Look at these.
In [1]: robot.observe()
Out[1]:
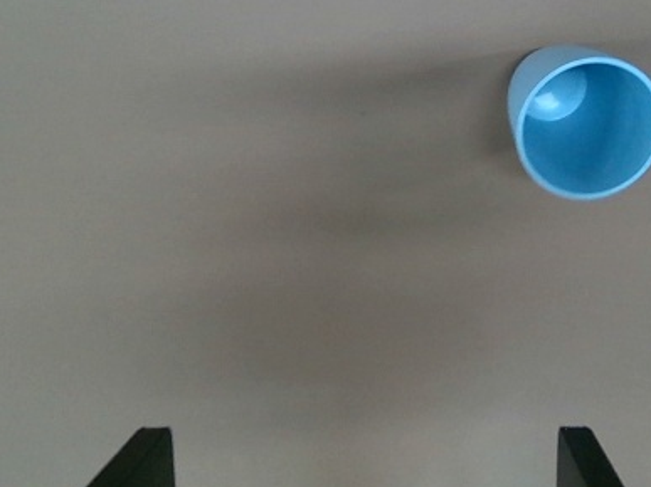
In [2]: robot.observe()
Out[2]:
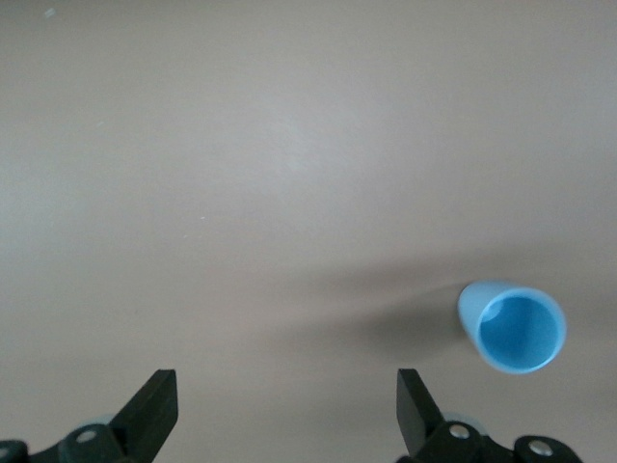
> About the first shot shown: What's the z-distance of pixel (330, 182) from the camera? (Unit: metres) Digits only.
0.464
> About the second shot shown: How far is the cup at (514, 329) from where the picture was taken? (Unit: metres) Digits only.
0.422
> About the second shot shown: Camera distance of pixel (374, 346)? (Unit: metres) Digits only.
0.472
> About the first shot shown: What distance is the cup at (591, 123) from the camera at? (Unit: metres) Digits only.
0.390
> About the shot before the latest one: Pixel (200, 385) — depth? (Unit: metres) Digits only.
0.559
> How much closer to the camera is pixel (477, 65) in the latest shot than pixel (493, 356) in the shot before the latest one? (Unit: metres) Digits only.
0.102
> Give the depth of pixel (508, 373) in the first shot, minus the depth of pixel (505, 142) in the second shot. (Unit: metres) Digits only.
0.099
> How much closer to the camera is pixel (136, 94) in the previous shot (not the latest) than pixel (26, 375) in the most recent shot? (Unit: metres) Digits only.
0.068
